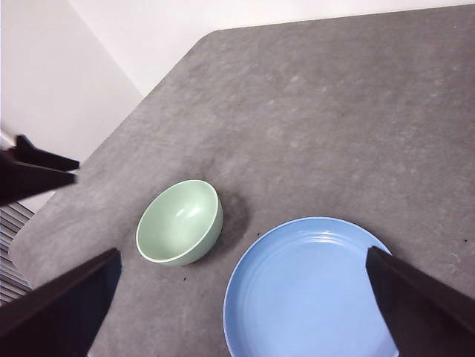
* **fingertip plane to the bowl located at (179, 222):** 15 inches
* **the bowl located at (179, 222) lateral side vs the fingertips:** Left
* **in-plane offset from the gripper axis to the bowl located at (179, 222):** Left by 4 inches, down by 7 inches
